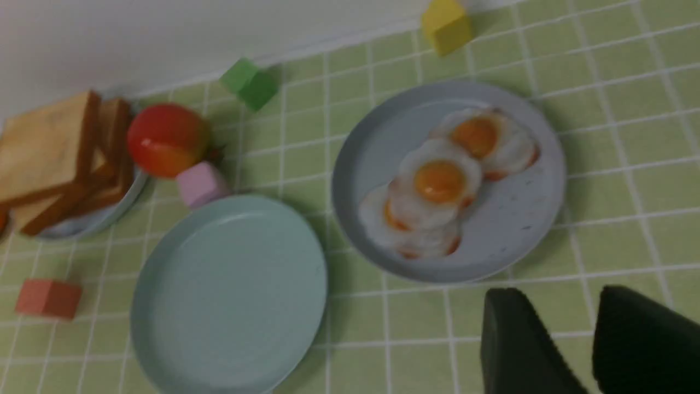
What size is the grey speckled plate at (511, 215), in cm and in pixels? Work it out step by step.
True size ≈ 18.8 cm
Edges: (336, 159), (561, 204)
Size in the image = sqrt((561 - 336)^2 + (204 - 159)^2) = 229 px
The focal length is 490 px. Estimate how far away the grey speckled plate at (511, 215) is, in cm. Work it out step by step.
Distance from the camera = focal length * true size / size in the image = 490 * 18.8 / 229 = 40.2 cm
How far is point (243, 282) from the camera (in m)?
0.435
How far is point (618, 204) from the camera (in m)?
0.361
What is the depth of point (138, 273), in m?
0.485
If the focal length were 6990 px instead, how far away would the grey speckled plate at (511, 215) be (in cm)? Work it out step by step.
Distance from the camera = focal length * true size / size in the image = 6990 * 18.8 / 229 = 573.9 cm
